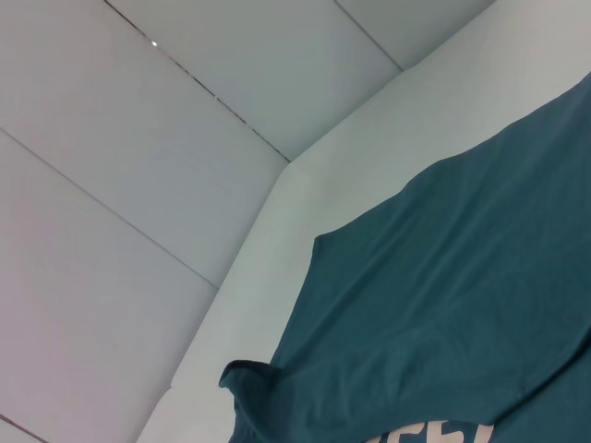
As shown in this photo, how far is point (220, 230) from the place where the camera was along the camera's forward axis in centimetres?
116.1

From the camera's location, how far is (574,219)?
0.417 metres

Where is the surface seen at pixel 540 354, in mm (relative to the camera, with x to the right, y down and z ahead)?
(152, 84, 358)

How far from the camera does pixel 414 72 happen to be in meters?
1.003

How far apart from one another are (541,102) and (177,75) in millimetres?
863

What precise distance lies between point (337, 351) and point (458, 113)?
0.357 meters

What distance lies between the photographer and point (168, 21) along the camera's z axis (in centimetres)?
115.1

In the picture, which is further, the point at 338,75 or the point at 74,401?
the point at 338,75

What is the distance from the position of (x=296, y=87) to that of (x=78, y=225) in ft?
1.662

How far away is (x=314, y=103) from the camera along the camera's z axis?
3.856 feet

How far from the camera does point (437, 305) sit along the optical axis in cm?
48.0

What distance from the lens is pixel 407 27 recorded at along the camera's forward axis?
979 mm

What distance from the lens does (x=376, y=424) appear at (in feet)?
1.451

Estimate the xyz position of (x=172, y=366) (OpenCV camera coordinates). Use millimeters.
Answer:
(-228, 254, 993)

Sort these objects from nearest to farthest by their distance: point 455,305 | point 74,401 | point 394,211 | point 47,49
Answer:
point 455,305
point 394,211
point 74,401
point 47,49

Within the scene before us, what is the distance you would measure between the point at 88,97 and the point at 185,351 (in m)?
0.526

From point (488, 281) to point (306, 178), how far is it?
0.704m

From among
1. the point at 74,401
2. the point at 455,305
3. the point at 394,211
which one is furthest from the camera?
the point at 74,401

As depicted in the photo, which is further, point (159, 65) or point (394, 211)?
point (159, 65)

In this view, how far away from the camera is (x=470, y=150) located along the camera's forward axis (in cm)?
62.4

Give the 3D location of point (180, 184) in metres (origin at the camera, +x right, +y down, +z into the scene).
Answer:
(-0.248, -0.080, 1.146)

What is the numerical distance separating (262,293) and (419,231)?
36.1 cm

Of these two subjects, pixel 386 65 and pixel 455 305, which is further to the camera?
pixel 386 65
